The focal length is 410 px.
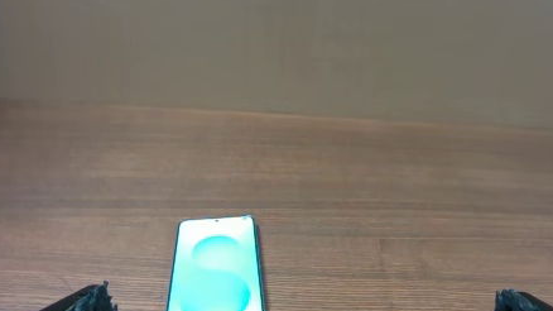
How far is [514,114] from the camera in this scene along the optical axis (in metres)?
0.600

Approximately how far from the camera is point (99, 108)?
629mm

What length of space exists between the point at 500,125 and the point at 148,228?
0.530 meters

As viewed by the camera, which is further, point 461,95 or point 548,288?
point 461,95

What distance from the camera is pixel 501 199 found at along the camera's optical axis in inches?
17.19

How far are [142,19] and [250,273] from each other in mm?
404

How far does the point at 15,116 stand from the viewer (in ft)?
1.953

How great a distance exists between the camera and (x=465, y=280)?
1.078 ft

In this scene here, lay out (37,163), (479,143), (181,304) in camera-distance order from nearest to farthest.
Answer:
(181,304) → (37,163) → (479,143)

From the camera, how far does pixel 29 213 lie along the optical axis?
40.4cm

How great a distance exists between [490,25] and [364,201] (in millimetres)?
321

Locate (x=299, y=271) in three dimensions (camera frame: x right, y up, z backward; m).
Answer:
(0.020, -0.096, -0.339)

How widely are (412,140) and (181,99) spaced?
0.343 m

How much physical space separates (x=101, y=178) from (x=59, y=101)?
0.836 feet

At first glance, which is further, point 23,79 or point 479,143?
point 23,79

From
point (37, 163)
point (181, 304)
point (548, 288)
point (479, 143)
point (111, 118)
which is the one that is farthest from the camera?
point (111, 118)

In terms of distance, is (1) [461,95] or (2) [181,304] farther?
(1) [461,95]

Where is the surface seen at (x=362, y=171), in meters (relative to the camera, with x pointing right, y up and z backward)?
(0.104, -0.019, -0.484)

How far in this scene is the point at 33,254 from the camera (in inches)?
13.93

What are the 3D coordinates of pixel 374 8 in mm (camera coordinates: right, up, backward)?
(131, 196, -539)

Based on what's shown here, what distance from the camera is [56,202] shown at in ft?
1.376

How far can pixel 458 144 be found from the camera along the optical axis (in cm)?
55.2

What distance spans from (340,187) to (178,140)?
0.224 m
